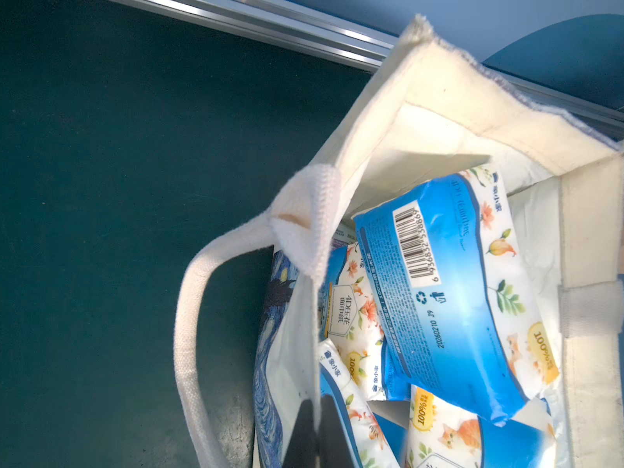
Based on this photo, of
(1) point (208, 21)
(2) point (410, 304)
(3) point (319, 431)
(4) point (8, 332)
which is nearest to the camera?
(3) point (319, 431)

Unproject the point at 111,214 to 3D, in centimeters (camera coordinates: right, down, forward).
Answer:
(-23.3, -2.2, 31.0)

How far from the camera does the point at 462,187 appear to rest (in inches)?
5.51

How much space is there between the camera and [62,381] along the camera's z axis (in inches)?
11.40

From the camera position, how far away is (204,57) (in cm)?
35.1

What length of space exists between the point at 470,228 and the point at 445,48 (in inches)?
3.23

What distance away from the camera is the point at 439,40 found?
10.3 cm

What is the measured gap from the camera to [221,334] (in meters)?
0.341

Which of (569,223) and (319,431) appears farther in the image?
(569,223)

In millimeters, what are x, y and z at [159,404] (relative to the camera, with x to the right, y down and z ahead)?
(-180, 188, 315)

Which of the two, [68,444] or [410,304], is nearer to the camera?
[410,304]

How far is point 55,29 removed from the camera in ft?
0.995

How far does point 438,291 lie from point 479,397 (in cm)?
5.8

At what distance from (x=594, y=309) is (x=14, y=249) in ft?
1.682

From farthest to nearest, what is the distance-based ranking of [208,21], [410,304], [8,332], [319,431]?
[208,21], [8,332], [410,304], [319,431]

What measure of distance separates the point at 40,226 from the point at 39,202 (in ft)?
0.080

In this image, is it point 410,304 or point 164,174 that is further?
point 164,174

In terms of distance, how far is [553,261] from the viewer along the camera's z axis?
174 millimetres

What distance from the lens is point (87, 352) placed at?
0.974 feet

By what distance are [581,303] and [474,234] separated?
10.7 centimetres

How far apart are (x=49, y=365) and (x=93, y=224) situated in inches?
5.76

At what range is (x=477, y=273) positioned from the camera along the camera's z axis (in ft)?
0.455

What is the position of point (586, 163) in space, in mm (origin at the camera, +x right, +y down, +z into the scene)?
(162, -39, 150)
